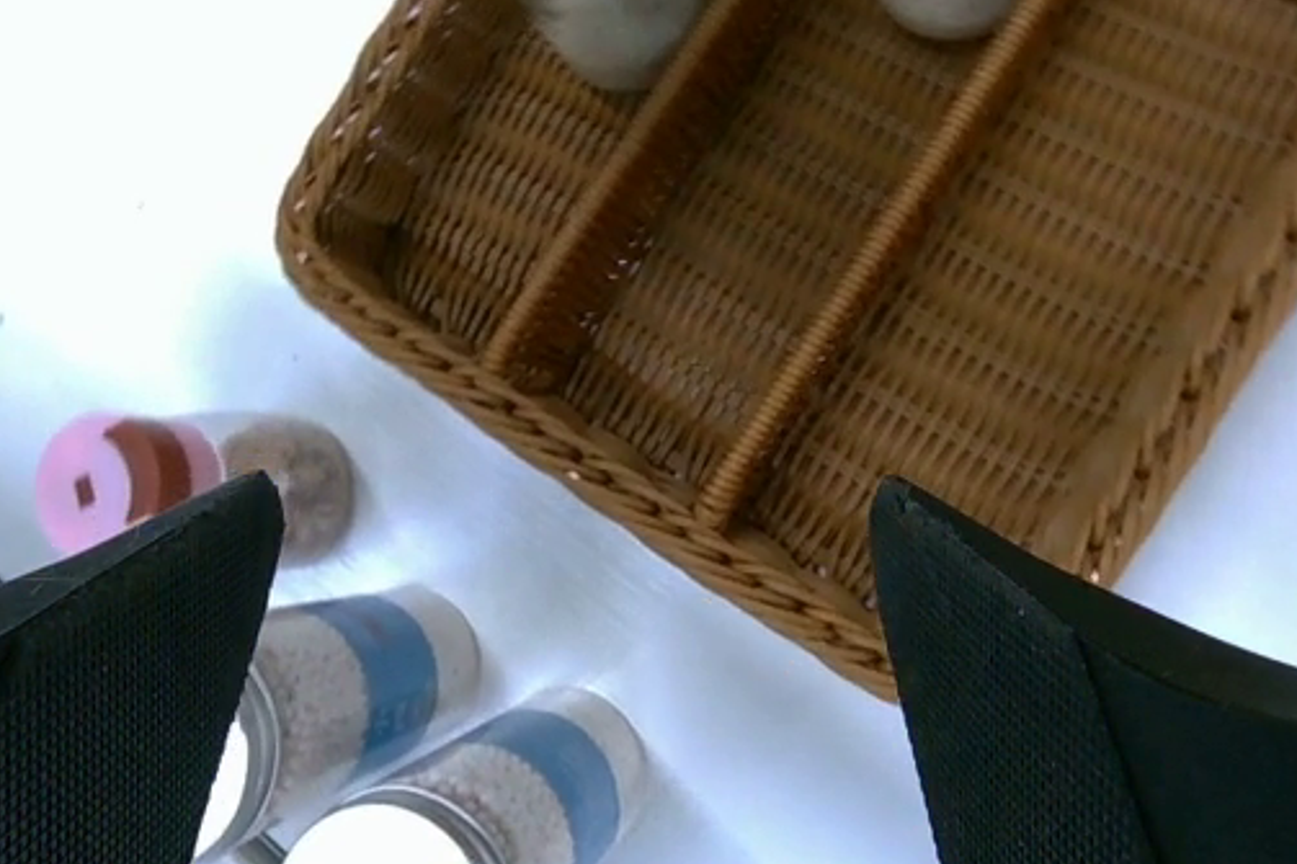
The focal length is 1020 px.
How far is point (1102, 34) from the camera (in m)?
0.348
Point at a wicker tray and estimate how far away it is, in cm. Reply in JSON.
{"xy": [991, 269], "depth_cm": 34.6}
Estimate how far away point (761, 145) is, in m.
0.373
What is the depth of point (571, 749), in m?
0.311
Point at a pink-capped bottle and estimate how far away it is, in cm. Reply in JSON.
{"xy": [114, 468], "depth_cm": 30.9}
